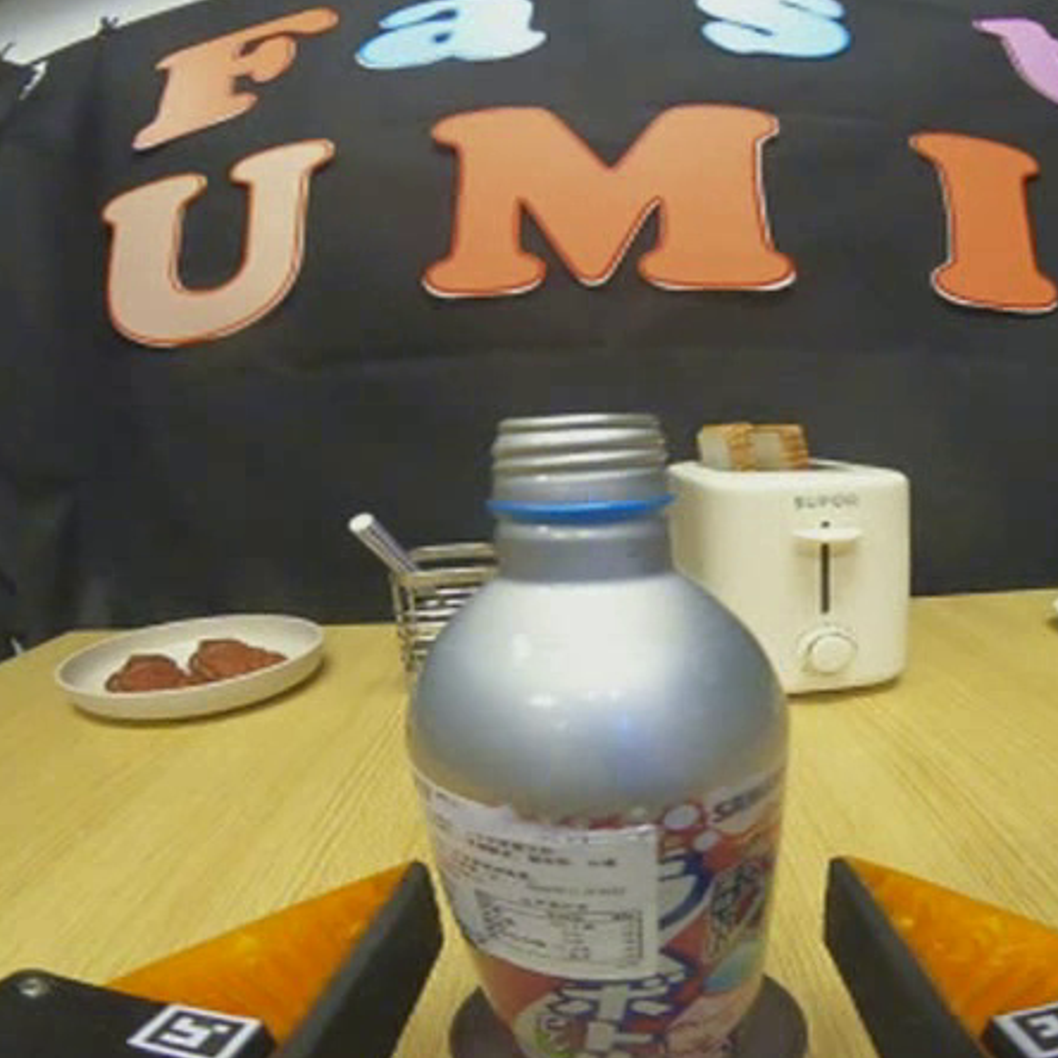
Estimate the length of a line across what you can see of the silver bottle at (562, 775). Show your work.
Physical size ≈ 6.2 cm
Endpoints: (414, 783), (786, 763)
Size in pixels = √((786 − 414)² + (783 − 763)²) = 373 px
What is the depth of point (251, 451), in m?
0.773
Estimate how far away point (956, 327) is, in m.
0.662
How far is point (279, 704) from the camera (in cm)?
46.8
